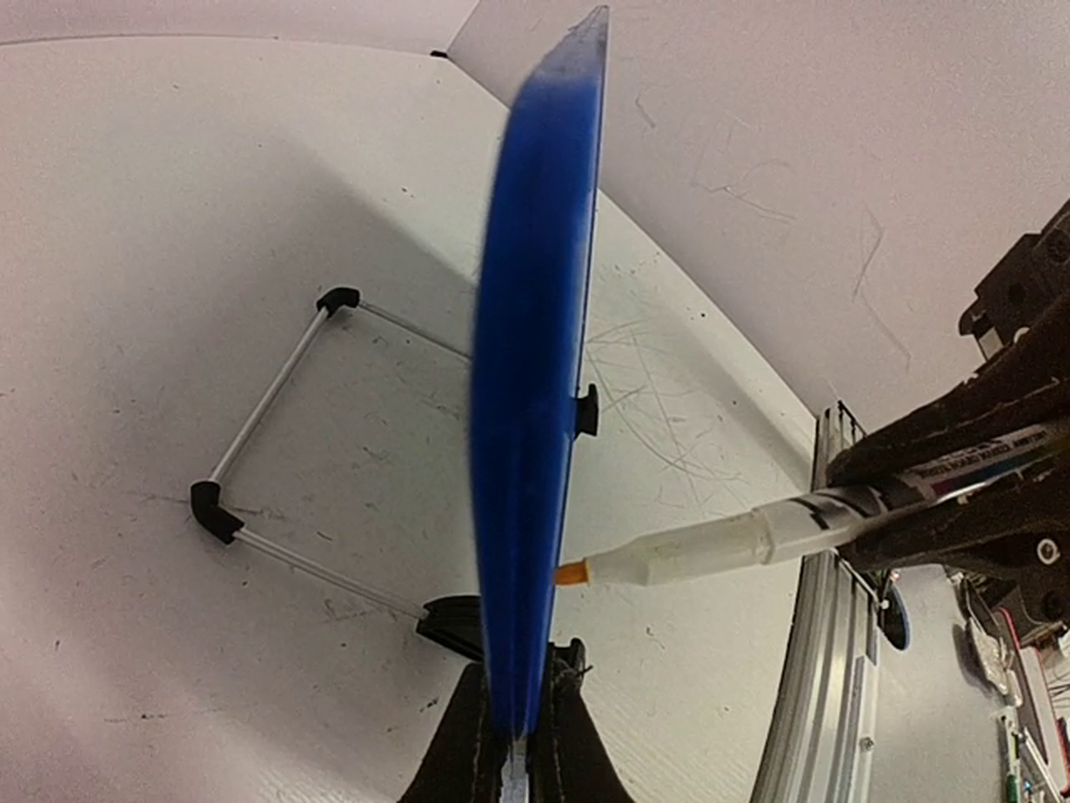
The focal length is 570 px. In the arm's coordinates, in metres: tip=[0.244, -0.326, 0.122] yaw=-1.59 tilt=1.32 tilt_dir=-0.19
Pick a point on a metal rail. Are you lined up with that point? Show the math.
Metal rail: at (830, 670)
Where the gripper would land, going straight down: (327, 756)
Error right in the picture ≈ 0.344 m
Error up in the picture ≈ 0.079 m
Picture right, in the arm's axes = (cos(yaw), sin(yaw)) = (cos(-1.59), sin(-1.59)) = (-0.019, -1.000)
Picture up, in the arm's axes = (-sin(yaw), cos(yaw)) = (1.000, -0.019)
Move = error right × picture right + error up × picture up = 0.344 × (-0.019, -1.000) + 0.079 × (1.000, -0.019) = (0.072, -0.346) m
New position = tip + move = (0.244, -0.326) + (0.072, -0.346) = (0.316, -0.672) m
Length of the move = √(0.072² + (-0.346)²) = 0.353 m
Lined up (within 0.02 m)? 0.353 ≥ 0.02, so no
